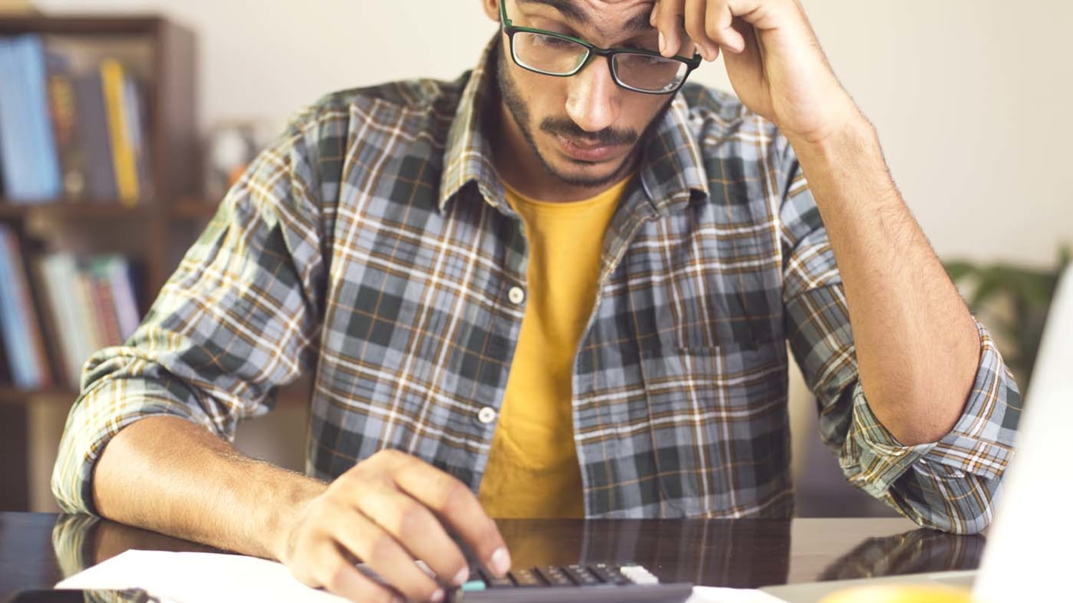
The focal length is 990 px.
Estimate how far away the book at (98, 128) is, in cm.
216.2
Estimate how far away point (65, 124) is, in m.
2.186
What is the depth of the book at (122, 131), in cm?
217.4
